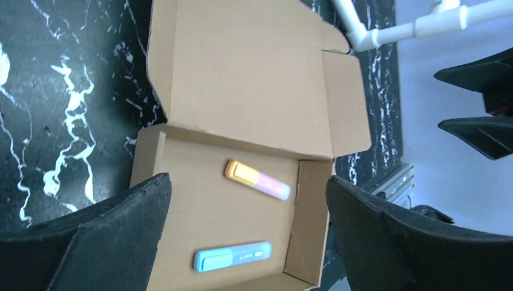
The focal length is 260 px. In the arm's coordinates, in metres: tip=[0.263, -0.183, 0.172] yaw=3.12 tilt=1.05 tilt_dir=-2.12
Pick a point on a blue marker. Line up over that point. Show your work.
Blue marker: at (214, 259)
Going straight down, the gripper lands at: (148, 161)
Error right in the image ≈ 0.070 m
Error up in the image ≈ -0.116 m
Image right, in the arm's axes = (cos(yaw), sin(yaw)) = (cos(3.12), sin(3.12)) = (-1.000, 0.022)
Image up, in the arm's axes = (-sin(yaw), cos(yaw)) = (-0.022, -1.000)
Move = error right · image right + error up · image up = 0.070 · (-1.000, 0.022) + (-0.116) · (-0.022, -1.000) = (-0.067, 0.118) m
Target = tip + move = (0.263, -0.183) + (-0.067, 0.118) = (0.196, -0.065) m
Length of the move = √((-0.067)² + 0.118²) = 0.136 m
Lined up before the move (within 0.02 m)? 0.136 ≥ 0.02, so no
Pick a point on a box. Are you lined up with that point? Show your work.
Box: at (255, 77)
Going straight down, the gripper lands at: (148, 161)
Error right in the image ≈ 0.108 m
Error up in the image ≈ 0.095 m
Image right, in the arm's axes = (cos(yaw), sin(yaw)) = (cos(3.12), sin(3.12)) = (-1.000, 0.022)
Image up, in the arm's axes = (-sin(yaw), cos(yaw)) = (-0.022, -1.000)
Move = error right · image right + error up · image up = 0.108 · (-1.000, 0.022) + 0.095 · (-0.022, -1.000) = (-0.110, -0.093) m
Target = tip + move = (0.263, -0.183) + (-0.110, -0.093) = (0.153, -0.276) m
Length of the move = √((-0.110)² + (-0.093)²) = 0.144 m
Lined up (within 0.02 m)? 0.144 ≥ 0.02, so no
